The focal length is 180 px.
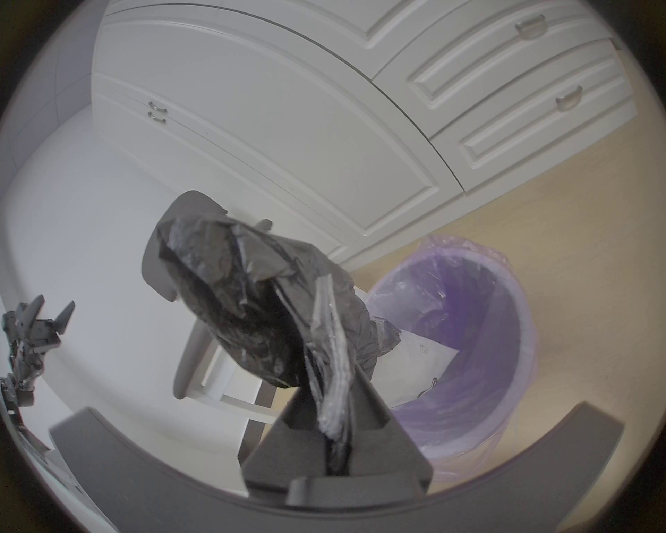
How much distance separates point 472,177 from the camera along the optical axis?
0.36 metres

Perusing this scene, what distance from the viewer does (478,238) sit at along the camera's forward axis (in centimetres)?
39.2

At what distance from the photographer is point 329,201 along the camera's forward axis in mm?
564

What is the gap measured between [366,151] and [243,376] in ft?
3.53

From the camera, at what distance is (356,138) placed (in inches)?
14.95

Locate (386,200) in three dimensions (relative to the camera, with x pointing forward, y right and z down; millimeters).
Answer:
(508, 161, -200)

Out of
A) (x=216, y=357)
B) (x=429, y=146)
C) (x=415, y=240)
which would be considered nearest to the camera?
(x=216, y=357)

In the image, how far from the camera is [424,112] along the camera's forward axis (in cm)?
28.6

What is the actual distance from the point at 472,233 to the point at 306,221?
554 mm

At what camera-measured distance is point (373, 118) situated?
1.087 ft

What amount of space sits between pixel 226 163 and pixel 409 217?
641 millimetres

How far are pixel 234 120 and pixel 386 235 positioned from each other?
609 millimetres

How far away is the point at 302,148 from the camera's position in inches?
16.99

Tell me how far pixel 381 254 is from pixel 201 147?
797mm

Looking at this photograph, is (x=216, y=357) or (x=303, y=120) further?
(x=303, y=120)

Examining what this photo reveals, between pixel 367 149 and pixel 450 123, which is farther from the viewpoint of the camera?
pixel 367 149

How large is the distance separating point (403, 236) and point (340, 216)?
0.24 meters

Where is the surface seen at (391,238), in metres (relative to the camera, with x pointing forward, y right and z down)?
(0.639, 0.214, -0.103)

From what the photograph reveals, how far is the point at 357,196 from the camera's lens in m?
0.52

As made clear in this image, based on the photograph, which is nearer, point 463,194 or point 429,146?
point 429,146

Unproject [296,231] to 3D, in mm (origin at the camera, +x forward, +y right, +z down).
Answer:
(726, -151, -146)

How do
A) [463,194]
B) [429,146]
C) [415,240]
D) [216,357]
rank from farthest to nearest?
[415,240] → [463,194] → [429,146] → [216,357]

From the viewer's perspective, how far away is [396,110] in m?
0.30
